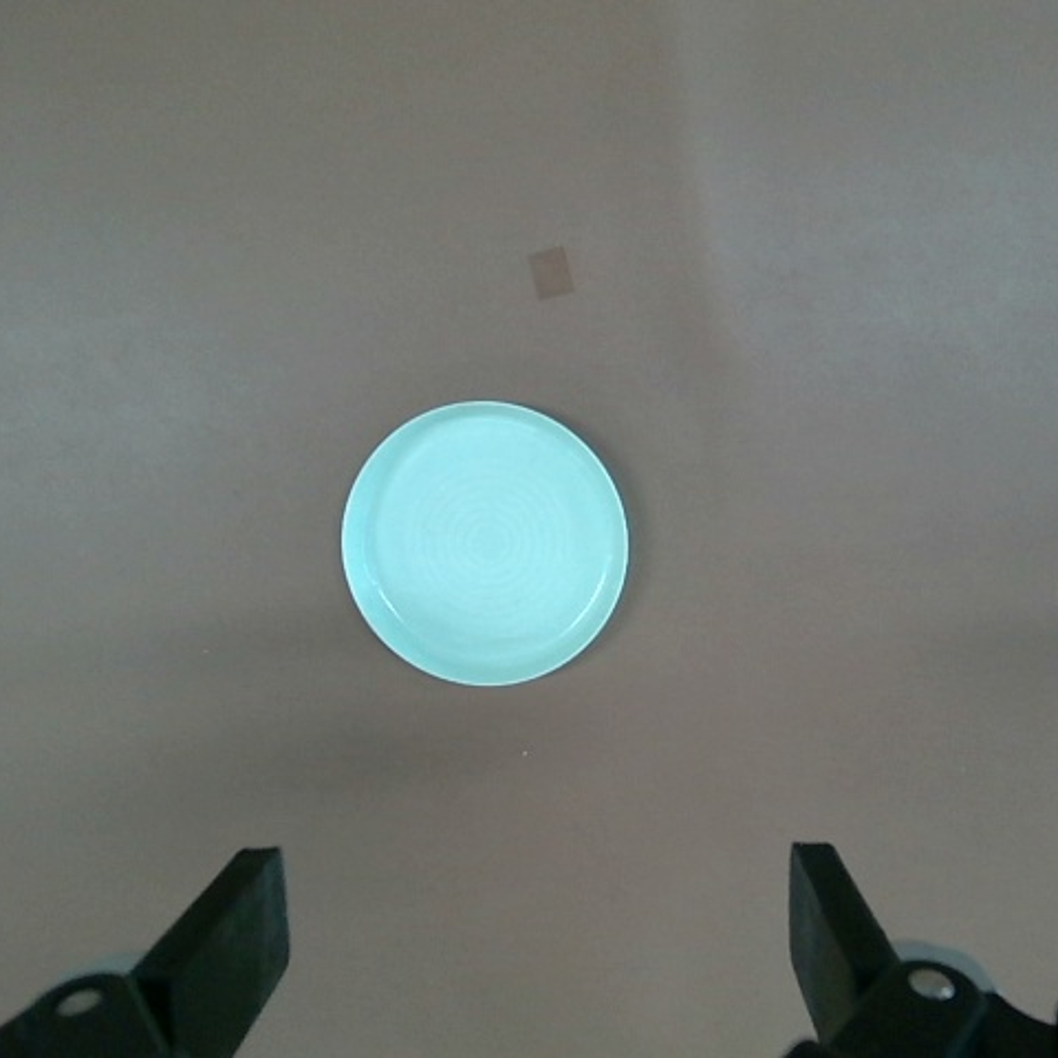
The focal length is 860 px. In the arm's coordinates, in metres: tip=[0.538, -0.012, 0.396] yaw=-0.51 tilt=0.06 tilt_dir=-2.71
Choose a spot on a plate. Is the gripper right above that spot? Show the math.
Plate: pixel (483, 516)
Where the gripper would land: (602, 549)
Error right in the picture ≈ -0.078 m
Error up in the picture ≈ 0.022 m
Picture right, in the arm's axes = (cos(yaw), sin(yaw)) = (cos(-0.51), sin(-0.51)) = (0.873, -0.488)
Picture up, in the arm's axes = (-sin(yaw), cos(yaw)) = (0.488, 0.873)
Move = error right × picture right + error up × picture up = -0.078 × (0.873, -0.488) + 0.022 × (0.488, 0.873) = (-0.057, 0.057) m
Goal = tip + move = (0.538, -0.012) + (-0.057, 0.057) = (0.481, 0.045) m
Distance to move = √((-0.057)² + 0.057²) = 0.081 m
Lined up (within 0.02 m)? 0.081 ≥ 0.02, so no
